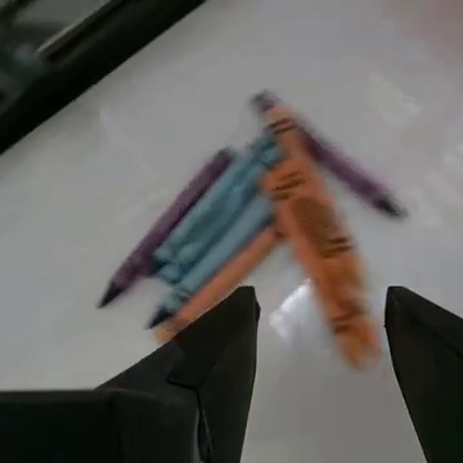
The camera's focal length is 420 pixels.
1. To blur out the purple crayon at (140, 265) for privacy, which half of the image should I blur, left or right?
left
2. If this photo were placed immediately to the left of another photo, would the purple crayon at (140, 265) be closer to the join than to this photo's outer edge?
no
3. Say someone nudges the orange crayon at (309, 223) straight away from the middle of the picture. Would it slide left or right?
right
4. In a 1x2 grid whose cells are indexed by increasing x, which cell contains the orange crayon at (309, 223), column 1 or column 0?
column 1
